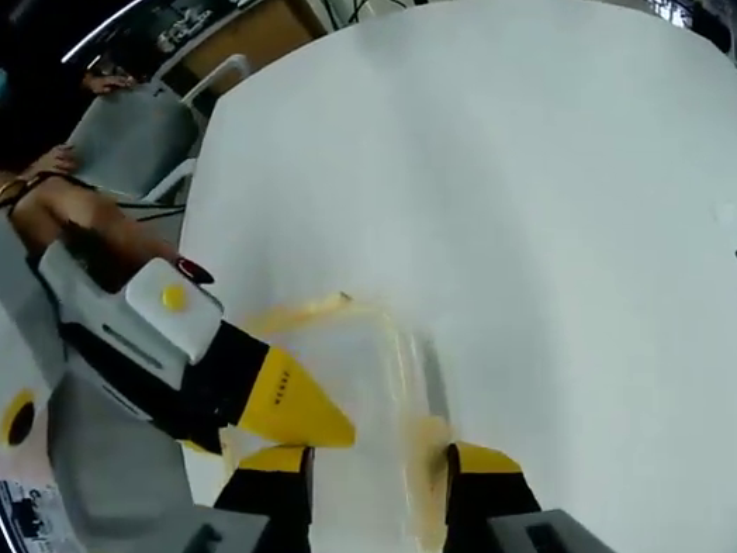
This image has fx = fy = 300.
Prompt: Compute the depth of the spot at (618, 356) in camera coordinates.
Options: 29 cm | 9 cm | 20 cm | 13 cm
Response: 13 cm

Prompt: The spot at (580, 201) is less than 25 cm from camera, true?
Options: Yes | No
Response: Yes

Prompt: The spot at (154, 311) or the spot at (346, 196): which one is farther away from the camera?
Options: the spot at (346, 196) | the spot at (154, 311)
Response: the spot at (346, 196)

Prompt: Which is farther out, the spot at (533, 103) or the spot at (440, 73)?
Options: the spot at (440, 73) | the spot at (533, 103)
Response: the spot at (440, 73)

